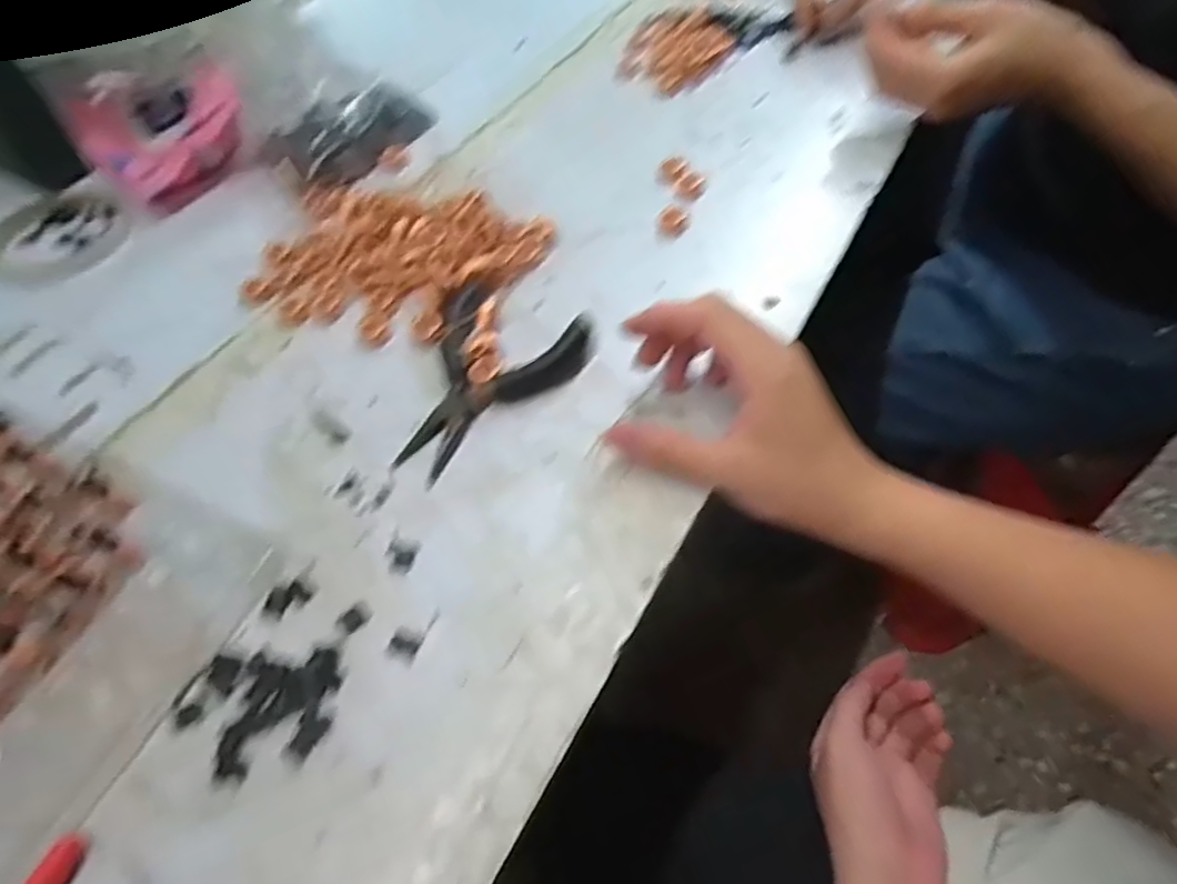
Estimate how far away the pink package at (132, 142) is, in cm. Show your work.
Opposite edges: (75, 145), (241, 106)
True span across the line of sight: about 12.6 cm
Span in the image = sqrt((241 - 75)^2 + (145 - 106)^2) = 171 px
Focal length: about 680 px
Distance from the camera = focal length * true span / span in the image = 680 * 12.6 / 171 = 50.1 cm
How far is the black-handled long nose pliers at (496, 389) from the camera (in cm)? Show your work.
Opposite edges: (490, 290), (428, 484)
True span across the line of sight: about 11.2 cm
Span in the image = sqrt((490 - 428)^2 + (484 - 290)^2) = 204 px
Distance from the camera = focal length * true span / span in the image = 680 * 11.2 / 204 = 37.3 cm
